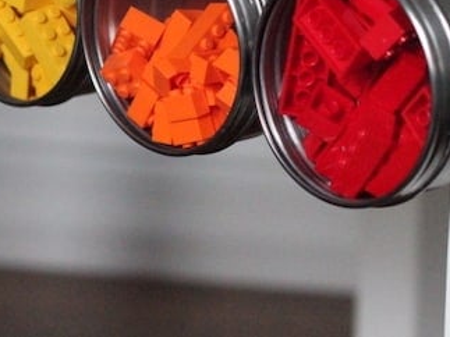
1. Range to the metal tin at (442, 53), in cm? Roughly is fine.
63 centimetres
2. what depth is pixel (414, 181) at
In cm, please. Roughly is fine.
63 centimetres
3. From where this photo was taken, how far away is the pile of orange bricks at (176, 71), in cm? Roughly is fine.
69 centimetres
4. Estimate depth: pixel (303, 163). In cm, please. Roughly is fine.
67 centimetres
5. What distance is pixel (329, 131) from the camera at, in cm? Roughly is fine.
66 centimetres
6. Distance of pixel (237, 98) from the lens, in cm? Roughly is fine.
67 centimetres
